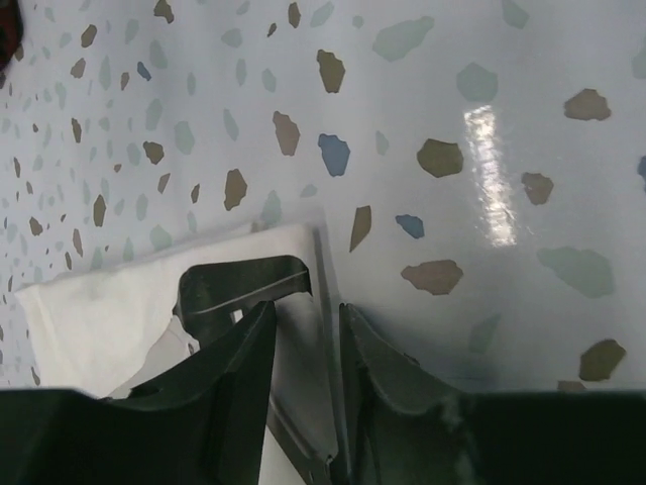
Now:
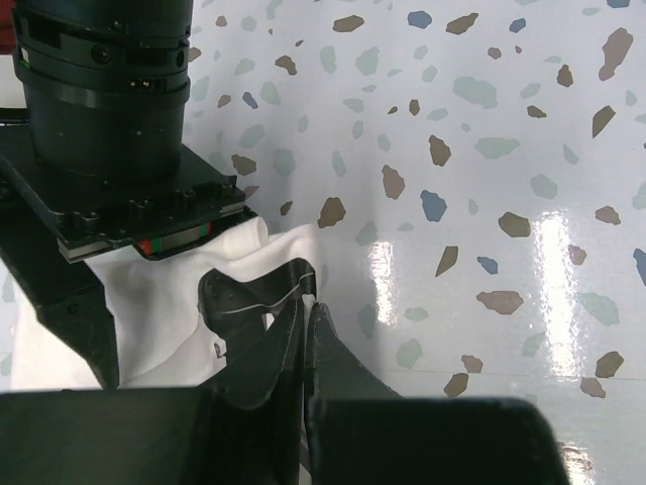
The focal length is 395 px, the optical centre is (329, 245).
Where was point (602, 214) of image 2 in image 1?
[576, 107]
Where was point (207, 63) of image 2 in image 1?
[103, 39]
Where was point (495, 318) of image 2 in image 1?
[428, 302]
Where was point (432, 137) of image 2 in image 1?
[320, 53]
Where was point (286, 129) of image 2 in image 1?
[178, 96]
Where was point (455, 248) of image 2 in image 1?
[367, 208]
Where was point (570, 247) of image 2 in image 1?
[526, 176]
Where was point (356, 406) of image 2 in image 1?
on the gripper
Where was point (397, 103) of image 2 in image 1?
[274, 18]
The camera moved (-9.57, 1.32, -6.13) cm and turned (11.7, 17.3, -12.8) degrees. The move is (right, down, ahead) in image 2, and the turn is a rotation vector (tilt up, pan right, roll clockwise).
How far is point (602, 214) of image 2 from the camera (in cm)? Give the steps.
Match in image 1: (576, 107)
Lens distortion: small
Without the rotation = (576, 107) rotated by (-11.7, -17.3, 12.8) degrees = (440, 240)
Shift in x = 440 − 602 = -162 px
Pixels from centre = 440 − 329 = 111 px
Depth = (focal length × move right − pixels from centre × move ahead) / shift = (395 × (-9.57) − 111 × (-6.13)) / (-162) = (-3780.15 − (-680.43)) / (-162) = -3099.72 / (-162) = 19.1 cm
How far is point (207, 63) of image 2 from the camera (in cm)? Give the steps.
Match in image 1: (103, 39)
Lens distortion: small
Without the rotation = (103, 39) rotated by (-11.7, -17.3, 12.8) degrees = (0, 37)
Shift in x = 0 − 207 = -207 px
Pixels from centre = 0 − 329 = -329 px
Depth = (focal length × move right − pixels from centre × move ahead) / shift = (395 × (-9.57) − (-329) × (-6.13)) / (-207) = (-3780.15 − 2016.77) / (-207) = -5796.92 / (-207) = 28.0 cm
